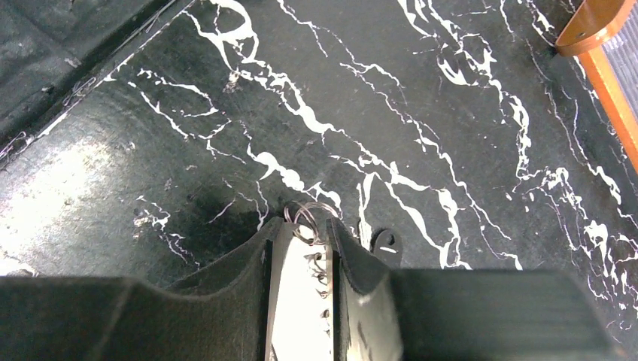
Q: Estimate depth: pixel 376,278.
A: 7.5 centimetres
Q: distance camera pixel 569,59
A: 28.9 centimetres
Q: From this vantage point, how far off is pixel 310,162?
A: 17.3 centimetres
